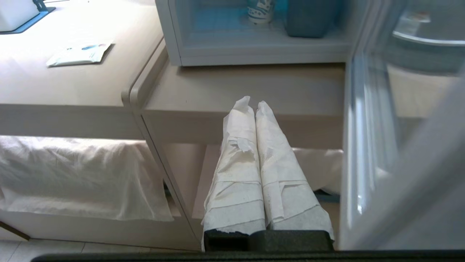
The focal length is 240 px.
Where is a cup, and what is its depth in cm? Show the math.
Pixel: (259, 13)
Edge pixels: (247, 12), (273, 12)
Size in pixels = 273 - 247 = 26 px
Real size ~ 5.4 cm
Depth = focal length * real size / size in pixels = 240 * 5.4 / 26 = 49.8 cm
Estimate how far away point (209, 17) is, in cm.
54.0
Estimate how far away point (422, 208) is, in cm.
12.8
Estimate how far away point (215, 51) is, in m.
0.461
